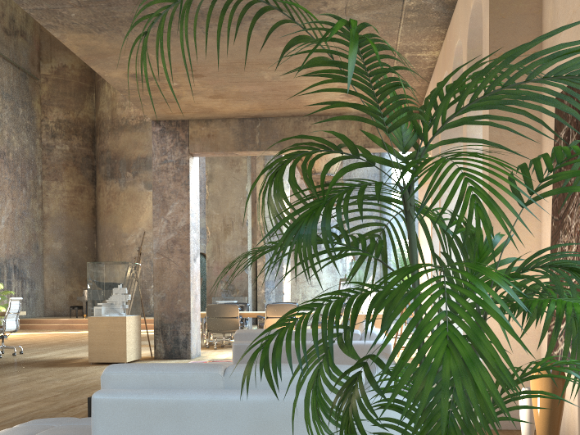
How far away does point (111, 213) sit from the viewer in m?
26.2

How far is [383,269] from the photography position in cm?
250

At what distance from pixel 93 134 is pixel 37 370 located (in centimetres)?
1925

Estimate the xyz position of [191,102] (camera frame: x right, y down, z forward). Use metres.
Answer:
(-1.44, -1.65, 10.87)

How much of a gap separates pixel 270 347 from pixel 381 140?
433 centimetres

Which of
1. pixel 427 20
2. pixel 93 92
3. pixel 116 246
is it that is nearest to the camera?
pixel 427 20

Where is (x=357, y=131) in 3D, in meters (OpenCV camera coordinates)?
(1.06, -1.33, 11.60)

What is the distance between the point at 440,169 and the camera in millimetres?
1639

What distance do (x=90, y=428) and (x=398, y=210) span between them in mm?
42014

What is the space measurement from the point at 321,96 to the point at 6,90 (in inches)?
660

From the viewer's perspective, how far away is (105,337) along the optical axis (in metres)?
10.7

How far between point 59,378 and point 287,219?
782cm

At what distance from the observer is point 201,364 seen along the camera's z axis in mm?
2963

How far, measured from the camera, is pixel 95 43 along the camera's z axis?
8395 millimetres

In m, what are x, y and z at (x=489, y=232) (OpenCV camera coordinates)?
(0.42, 0.03, 1.51)

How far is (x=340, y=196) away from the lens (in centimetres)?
184

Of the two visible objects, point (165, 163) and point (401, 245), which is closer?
point (401, 245)

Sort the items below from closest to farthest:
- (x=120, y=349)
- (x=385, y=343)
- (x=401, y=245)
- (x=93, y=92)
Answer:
(x=385, y=343) < (x=401, y=245) < (x=120, y=349) < (x=93, y=92)

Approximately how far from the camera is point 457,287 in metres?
1.48

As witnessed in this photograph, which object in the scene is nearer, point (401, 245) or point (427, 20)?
point (401, 245)

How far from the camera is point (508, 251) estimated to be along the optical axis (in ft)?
17.6

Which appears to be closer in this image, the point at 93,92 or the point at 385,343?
the point at 385,343

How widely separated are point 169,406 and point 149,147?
23711mm
